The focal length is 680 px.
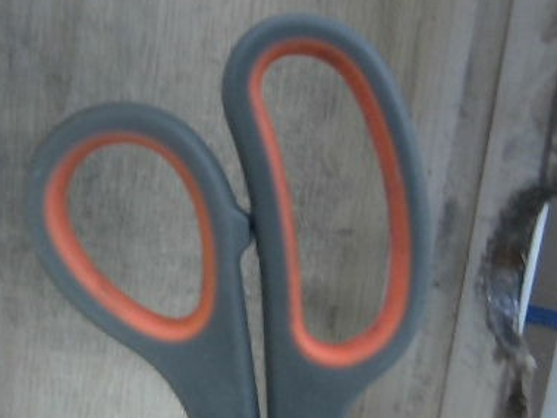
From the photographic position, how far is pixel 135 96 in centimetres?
21.4

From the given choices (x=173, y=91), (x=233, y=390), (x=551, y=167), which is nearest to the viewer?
(x=233, y=390)

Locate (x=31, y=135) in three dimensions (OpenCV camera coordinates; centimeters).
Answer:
(-7.7, -2.3, 20.9)

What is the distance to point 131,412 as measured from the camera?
0.222 metres

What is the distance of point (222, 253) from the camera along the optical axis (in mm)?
136

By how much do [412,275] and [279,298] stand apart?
1.13 inches

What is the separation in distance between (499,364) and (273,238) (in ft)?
0.246

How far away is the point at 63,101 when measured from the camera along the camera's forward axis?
0.688ft

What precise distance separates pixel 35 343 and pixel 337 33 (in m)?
0.141

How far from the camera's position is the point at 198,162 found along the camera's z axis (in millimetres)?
135

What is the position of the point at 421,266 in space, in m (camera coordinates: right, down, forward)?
(0.030, 0.012, 0.146)

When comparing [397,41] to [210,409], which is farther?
[397,41]

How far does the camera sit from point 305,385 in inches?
5.52

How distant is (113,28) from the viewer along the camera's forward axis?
211 mm

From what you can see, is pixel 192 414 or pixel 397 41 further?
pixel 397 41

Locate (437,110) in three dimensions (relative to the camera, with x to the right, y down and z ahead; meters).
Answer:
(0.047, -0.029, 0.211)

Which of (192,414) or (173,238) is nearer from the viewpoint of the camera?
(192,414)

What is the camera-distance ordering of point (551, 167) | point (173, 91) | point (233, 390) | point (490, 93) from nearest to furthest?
point (233, 390)
point (551, 167)
point (490, 93)
point (173, 91)

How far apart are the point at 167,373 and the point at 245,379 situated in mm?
16

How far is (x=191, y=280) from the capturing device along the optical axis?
0.221m

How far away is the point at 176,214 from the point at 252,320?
4.3 cm

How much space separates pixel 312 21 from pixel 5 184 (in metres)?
0.118

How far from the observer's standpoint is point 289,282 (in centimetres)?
13.9
